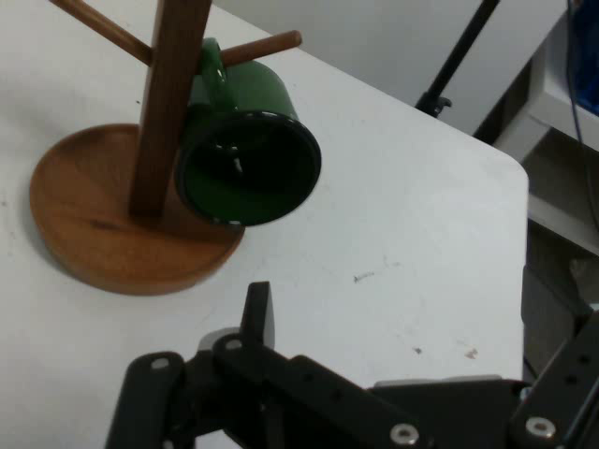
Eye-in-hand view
(1) Switching this landscape shot to portrait by rotating it 90 degrees to the right, is the wooden mug tree above or below the green mug?
Solution: Above.
(2) Suppose a camera move to centre the wooden mug tree is too large. Which side of centre will the wooden mug tree end up on, left or right?
Solution: Right.
